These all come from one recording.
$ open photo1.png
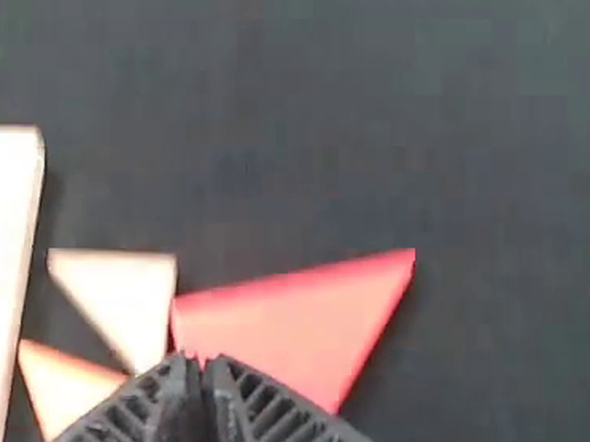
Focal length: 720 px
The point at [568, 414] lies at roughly 0.18 m from the camera.
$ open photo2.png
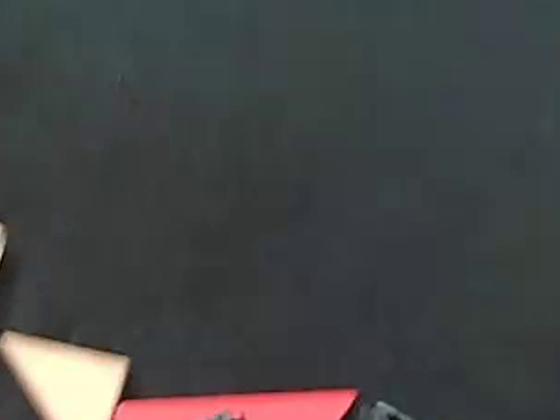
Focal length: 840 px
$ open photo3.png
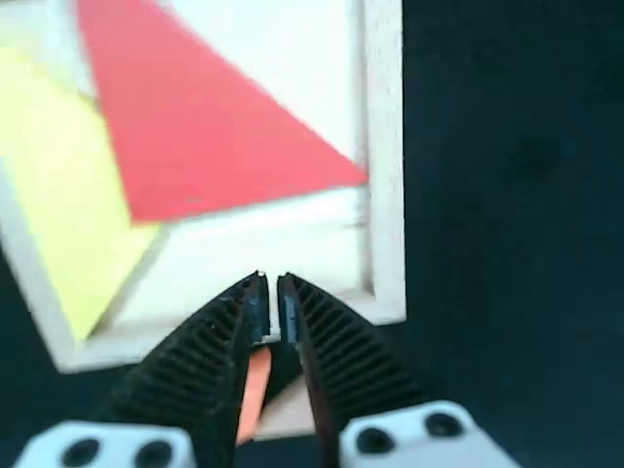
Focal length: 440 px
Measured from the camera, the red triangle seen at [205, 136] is 0.13 m away.
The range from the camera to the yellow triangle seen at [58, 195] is 0.13 m.
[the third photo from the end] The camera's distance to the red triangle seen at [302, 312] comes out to 0.19 m.
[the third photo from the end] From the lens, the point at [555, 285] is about 0.20 m away.
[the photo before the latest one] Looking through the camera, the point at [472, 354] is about 0.25 m away.
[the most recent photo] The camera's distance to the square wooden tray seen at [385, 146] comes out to 0.14 m.
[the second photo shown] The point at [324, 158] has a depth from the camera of 0.27 m.
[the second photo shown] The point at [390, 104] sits 0.28 m from the camera.
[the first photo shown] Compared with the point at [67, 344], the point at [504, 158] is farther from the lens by 0.05 m.
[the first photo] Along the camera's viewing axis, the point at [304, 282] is 0.20 m out.
